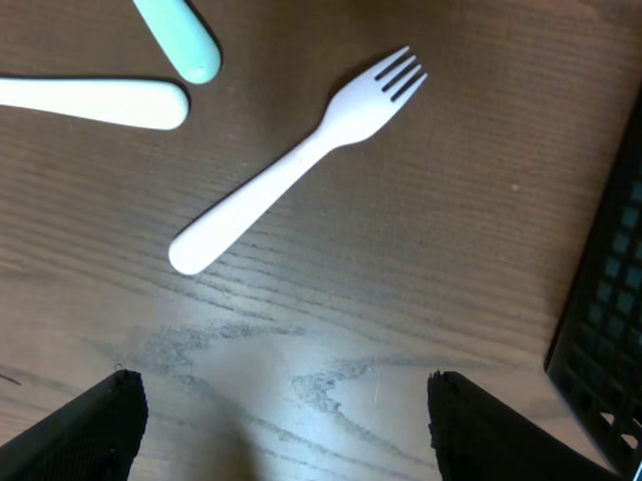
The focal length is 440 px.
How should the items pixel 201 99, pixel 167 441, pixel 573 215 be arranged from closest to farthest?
pixel 201 99 → pixel 573 215 → pixel 167 441

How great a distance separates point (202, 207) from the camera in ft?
0.734

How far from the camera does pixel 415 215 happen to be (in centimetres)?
23.1

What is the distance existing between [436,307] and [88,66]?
21.9 cm

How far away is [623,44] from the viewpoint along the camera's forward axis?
0.713 feet

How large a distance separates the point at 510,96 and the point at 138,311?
224 mm

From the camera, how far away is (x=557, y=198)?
0.765 ft

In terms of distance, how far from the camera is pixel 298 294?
0.781 ft

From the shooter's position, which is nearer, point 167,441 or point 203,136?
point 203,136

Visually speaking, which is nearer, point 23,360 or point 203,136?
point 203,136

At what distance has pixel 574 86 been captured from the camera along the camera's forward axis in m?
0.220

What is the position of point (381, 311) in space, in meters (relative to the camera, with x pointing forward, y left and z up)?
(0.243, -0.033, -0.039)

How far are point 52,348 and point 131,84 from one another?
156 millimetres

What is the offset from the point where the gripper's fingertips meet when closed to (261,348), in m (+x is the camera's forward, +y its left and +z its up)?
(0.150, 0.024, -0.027)

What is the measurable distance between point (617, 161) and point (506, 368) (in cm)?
12.3

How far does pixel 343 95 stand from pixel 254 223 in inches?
3.06

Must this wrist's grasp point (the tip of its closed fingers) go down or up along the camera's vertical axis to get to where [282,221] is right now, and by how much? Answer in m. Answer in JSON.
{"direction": "up", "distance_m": 0.044}

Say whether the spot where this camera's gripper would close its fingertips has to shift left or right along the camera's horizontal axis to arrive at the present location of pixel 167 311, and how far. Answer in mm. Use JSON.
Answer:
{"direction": "left", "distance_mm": 76}

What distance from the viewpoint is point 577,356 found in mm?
230

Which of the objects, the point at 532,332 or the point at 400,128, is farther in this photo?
the point at 532,332

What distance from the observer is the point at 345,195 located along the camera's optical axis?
0.227 m

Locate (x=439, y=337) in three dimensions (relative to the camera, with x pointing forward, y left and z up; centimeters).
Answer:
(24.9, -6.5, -5.4)

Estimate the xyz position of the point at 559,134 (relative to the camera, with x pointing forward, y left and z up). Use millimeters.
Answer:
(226, -118, 53)

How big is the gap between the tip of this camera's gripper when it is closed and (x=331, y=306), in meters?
0.147

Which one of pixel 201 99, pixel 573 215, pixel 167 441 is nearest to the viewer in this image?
pixel 201 99

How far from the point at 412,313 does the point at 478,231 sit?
0.056 meters

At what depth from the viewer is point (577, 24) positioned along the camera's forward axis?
214mm
